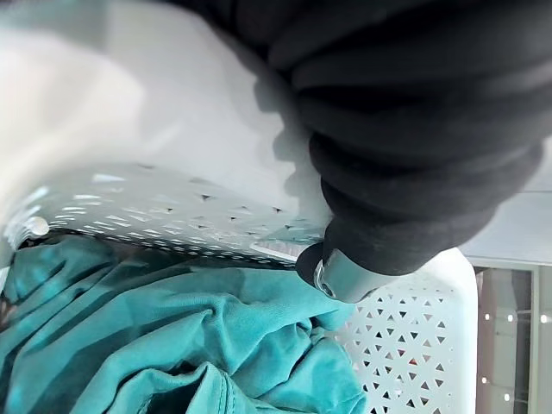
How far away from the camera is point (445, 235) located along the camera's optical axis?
6.7cm

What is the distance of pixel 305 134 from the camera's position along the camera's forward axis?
63 millimetres

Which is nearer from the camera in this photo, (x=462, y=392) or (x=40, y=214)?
(x=40, y=214)

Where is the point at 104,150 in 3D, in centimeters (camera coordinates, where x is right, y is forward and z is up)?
(-3.9, 5.7, 1.4)

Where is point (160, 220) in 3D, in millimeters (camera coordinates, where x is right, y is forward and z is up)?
(-51, 108, -2)

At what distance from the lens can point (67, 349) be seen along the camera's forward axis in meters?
0.124

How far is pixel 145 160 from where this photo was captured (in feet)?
0.193

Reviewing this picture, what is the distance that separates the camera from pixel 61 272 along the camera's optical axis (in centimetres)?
15.0

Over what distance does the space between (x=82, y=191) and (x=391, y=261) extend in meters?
0.098

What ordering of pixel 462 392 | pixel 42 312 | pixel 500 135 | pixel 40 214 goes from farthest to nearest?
pixel 462 392, pixel 42 312, pixel 40 214, pixel 500 135

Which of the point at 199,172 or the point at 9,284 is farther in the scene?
the point at 9,284

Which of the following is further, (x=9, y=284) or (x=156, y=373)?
(x=9, y=284)

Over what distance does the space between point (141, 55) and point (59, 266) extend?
0.527 ft

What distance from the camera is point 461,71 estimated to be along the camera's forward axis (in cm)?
3.8

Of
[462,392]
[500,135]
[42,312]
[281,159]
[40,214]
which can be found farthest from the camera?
[462,392]

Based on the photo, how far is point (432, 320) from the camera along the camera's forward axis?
0.188 meters

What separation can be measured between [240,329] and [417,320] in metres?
0.133

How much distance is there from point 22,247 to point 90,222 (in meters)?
0.062

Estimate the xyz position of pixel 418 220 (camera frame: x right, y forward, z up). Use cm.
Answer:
(3.3, 6.3, -0.1)

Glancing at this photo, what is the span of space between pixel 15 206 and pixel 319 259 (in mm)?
101

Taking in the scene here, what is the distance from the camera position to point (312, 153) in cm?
6.3

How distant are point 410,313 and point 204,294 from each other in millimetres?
150

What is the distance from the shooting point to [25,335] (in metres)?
0.130
